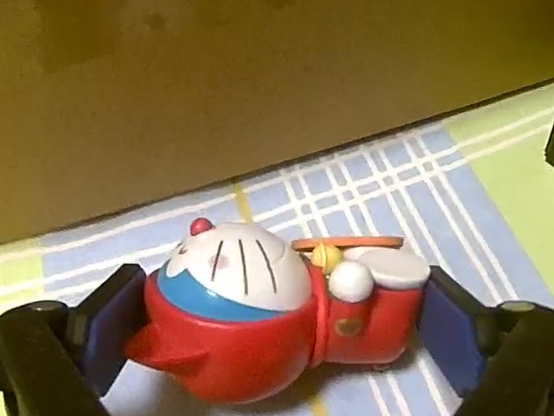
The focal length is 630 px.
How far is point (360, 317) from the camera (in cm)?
13.2
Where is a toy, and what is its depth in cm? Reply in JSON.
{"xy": [240, 311], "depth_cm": 12.4}
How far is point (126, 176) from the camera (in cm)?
18.6
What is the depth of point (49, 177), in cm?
17.6
